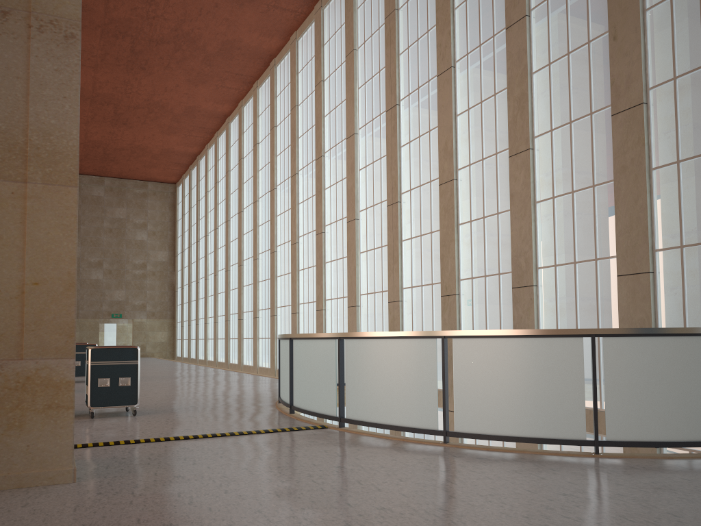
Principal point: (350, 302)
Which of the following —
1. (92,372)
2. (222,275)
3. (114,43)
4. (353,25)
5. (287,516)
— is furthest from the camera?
(222,275)

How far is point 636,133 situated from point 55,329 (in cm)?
1155

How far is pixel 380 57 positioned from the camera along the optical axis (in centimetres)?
2300

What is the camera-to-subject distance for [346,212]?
25.1m

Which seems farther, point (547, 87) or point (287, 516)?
point (547, 87)

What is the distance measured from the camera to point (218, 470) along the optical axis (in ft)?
25.2

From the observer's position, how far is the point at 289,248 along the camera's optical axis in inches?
1241

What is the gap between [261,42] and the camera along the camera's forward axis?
32.1 m

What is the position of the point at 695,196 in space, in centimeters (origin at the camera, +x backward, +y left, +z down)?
(-1157, -659, -203)

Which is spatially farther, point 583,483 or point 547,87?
point 547,87

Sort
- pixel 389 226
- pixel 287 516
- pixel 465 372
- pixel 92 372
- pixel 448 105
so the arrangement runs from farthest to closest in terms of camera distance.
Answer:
pixel 389 226, pixel 448 105, pixel 92 372, pixel 465 372, pixel 287 516

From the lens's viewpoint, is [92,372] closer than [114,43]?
Yes

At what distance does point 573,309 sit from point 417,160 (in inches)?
336

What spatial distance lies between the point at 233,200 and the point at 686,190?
3376 cm

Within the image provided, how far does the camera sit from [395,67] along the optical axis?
2168 cm

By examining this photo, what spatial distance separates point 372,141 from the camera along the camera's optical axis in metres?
23.5

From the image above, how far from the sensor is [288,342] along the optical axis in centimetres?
1368

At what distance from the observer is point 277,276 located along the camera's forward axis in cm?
3307

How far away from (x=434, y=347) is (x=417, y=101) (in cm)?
1337

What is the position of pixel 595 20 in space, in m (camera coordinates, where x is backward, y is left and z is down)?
(-13.80, -5.59, -6.43)

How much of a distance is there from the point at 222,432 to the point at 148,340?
169 ft

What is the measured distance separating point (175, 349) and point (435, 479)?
55.7m

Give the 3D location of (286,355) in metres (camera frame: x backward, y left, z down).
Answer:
(-13.90, 1.47, 1.22)
